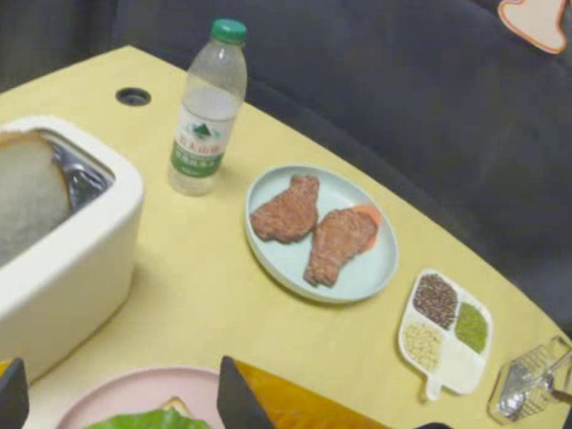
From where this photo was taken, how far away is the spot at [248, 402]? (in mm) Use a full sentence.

In this image, the depth of the spot at [248, 402] is roughly 112 mm.

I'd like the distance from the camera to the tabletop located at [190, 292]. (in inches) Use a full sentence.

Measured from the camera, the tabletop located at [190, 292] is 15.0 in away.

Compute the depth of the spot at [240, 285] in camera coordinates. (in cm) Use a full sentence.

Measured from the camera, the spot at [240, 285] is 41.0 cm away.

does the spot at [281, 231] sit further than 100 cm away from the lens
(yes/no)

no

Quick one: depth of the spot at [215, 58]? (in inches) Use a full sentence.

The distance between the lens and the spot at [215, 58] is 13.2 in.

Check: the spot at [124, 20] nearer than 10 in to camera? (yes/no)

no

